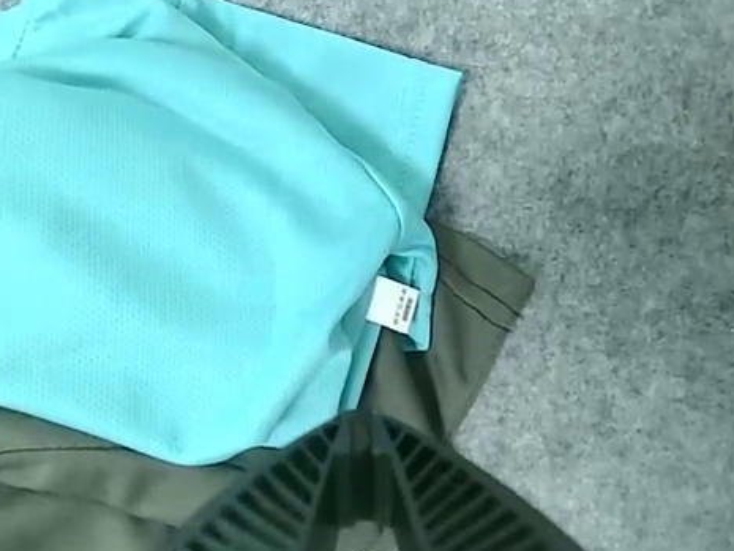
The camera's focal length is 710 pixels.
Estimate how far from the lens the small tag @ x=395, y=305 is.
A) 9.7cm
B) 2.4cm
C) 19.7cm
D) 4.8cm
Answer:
C)
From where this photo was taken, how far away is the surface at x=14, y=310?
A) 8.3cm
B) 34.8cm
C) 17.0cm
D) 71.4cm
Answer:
C)
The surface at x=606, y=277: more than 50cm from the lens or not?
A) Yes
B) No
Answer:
B)
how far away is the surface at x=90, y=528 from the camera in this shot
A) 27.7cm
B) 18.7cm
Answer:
B)
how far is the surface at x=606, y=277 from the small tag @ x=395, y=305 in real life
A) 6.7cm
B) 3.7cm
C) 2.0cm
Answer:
A)
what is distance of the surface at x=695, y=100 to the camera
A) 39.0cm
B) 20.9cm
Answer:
B)
